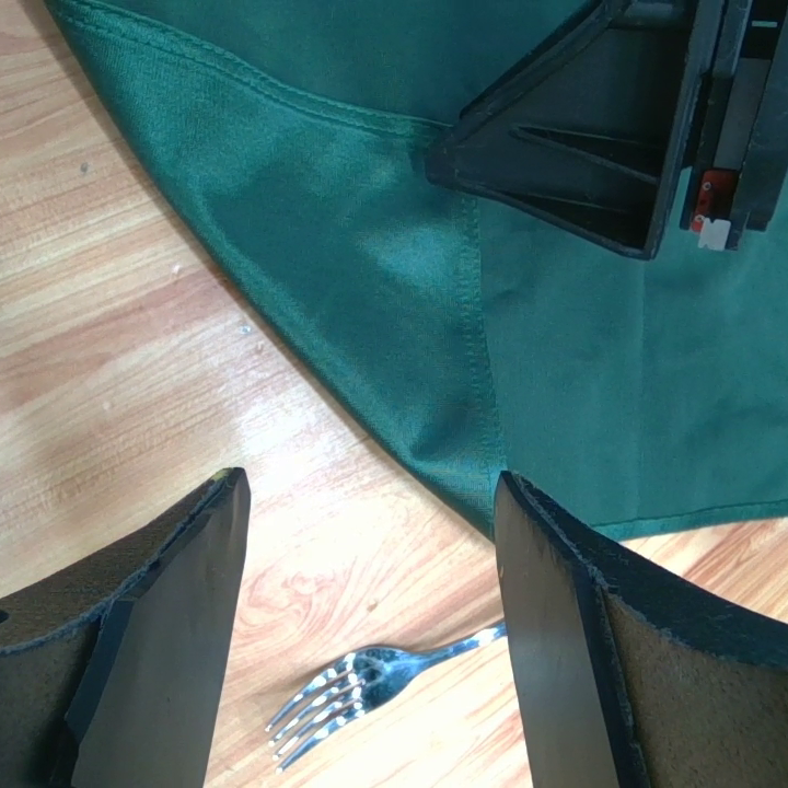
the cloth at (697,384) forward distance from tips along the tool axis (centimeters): 12.9
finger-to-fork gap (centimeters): 12.7
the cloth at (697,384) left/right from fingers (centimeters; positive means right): 14.5
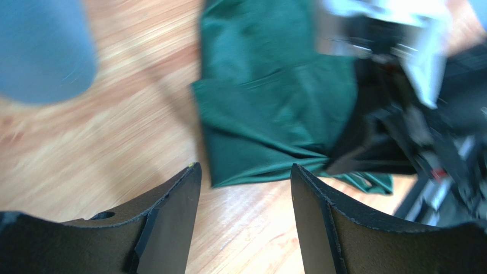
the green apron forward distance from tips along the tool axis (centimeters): 11.2
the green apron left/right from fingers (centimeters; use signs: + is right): 2.7
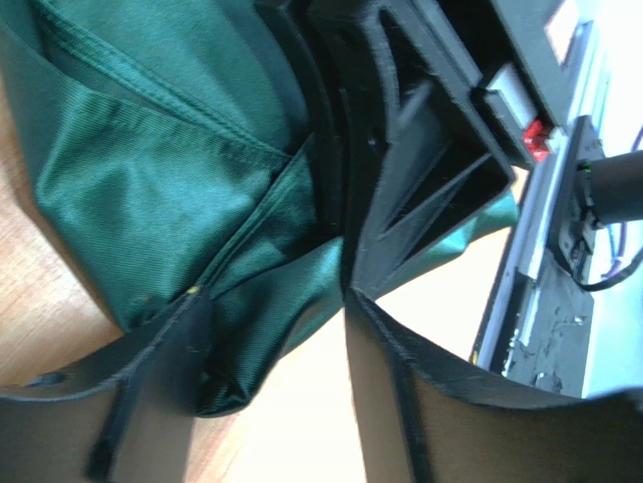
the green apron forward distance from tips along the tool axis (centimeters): 5.3
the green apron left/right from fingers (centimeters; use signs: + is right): -4.2
